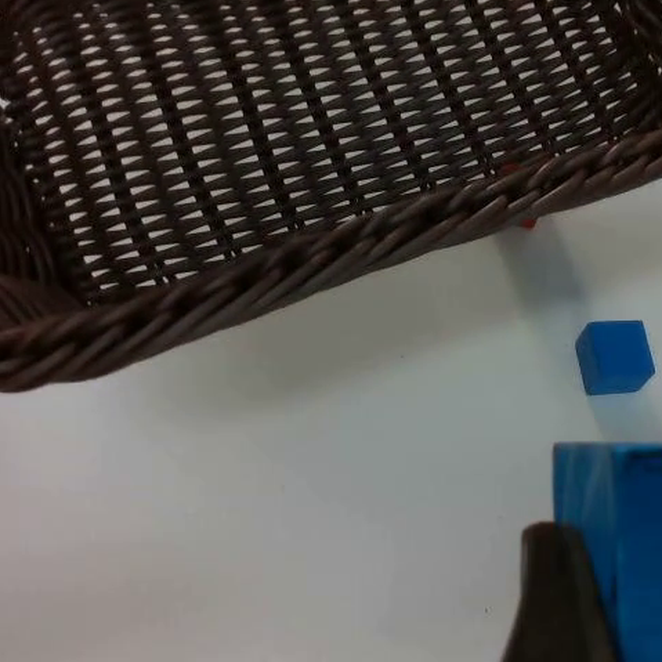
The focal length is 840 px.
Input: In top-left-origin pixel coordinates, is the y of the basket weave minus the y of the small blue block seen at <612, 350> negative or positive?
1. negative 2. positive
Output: 1.
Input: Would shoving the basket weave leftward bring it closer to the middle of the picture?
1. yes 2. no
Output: 1.
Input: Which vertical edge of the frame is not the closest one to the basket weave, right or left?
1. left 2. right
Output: 1.
